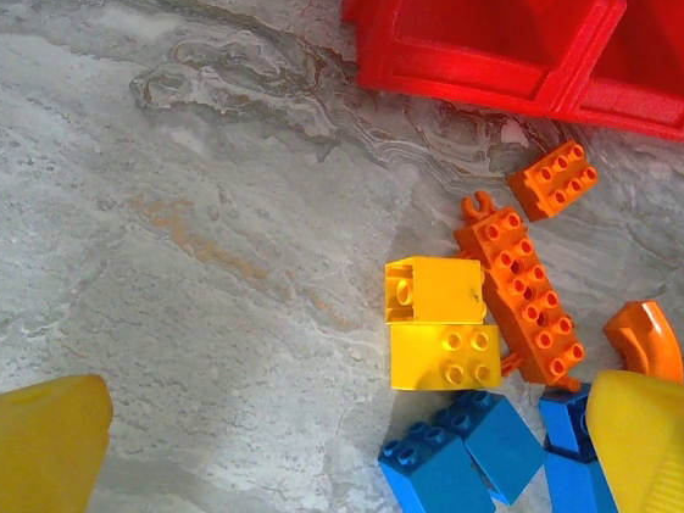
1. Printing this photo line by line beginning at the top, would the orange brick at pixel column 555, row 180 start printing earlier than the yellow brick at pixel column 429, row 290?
yes
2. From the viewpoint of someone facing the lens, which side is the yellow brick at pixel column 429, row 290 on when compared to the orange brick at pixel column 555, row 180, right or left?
right
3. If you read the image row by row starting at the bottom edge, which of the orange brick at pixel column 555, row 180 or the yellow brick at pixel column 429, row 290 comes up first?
the yellow brick
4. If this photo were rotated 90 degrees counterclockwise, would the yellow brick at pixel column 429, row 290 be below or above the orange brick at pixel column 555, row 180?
below
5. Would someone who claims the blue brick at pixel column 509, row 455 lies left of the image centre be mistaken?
yes
